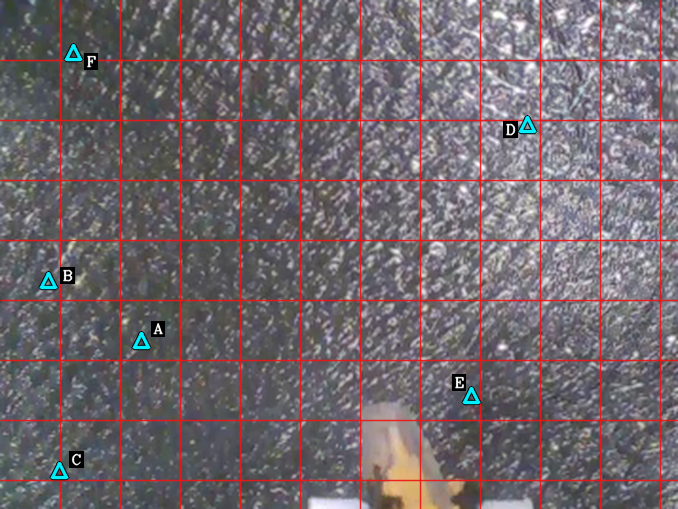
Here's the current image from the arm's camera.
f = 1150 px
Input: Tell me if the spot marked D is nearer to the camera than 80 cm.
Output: Yes.
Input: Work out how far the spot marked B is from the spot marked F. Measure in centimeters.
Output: 7.6 cm.
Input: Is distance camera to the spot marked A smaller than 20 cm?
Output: No.
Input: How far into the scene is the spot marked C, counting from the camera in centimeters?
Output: 37.0 cm.
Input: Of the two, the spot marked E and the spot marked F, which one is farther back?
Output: The spot marked F.
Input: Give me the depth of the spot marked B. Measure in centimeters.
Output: 38.3 cm.
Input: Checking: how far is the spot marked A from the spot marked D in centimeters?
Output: 13.9 cm.
